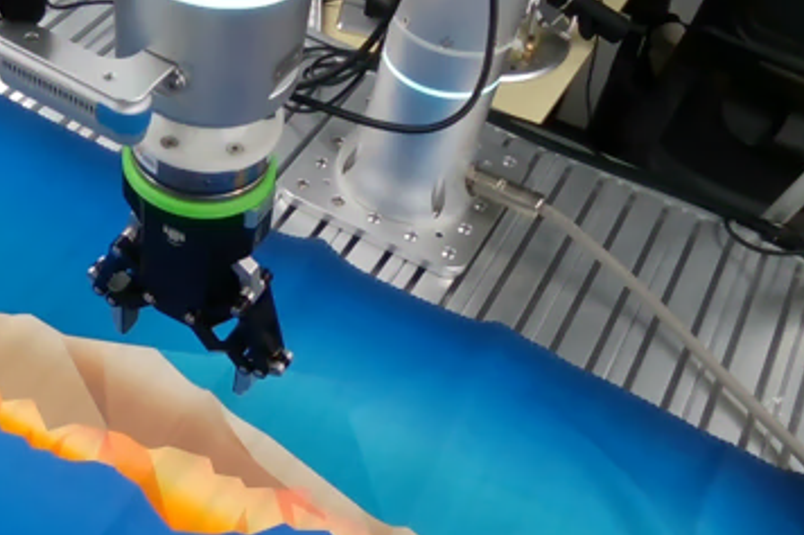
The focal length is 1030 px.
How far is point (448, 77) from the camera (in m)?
1.004
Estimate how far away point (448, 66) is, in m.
0.994
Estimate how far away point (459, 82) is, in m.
1.008
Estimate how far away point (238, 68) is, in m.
0.494
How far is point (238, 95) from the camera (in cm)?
50.7
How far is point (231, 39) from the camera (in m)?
0.486
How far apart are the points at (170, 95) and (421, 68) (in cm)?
56.3
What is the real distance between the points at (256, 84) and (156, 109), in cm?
5.3
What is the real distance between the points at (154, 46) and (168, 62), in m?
0.010
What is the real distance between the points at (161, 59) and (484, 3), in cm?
54.7
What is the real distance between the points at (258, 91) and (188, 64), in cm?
4.0
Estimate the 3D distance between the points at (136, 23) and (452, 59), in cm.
57.2
